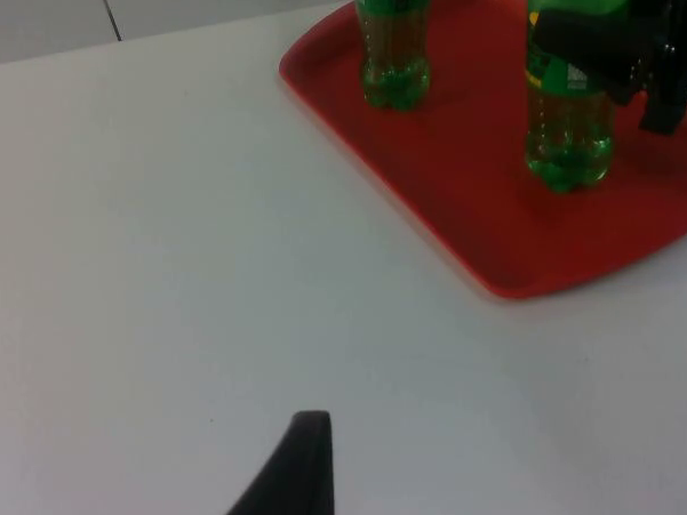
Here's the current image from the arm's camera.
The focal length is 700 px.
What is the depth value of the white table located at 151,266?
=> 52.3 centimeters
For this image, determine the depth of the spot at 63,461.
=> 42.8 centimeters
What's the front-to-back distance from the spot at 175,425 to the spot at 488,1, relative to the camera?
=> 27.2 centimeters
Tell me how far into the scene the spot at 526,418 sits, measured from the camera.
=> 42.5 centimeters
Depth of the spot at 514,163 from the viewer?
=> 56.4 centimeters
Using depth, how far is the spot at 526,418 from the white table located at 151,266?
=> 28.7 centimeters
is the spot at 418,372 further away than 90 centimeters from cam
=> no
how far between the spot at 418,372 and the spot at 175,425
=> 15.7 centimeters
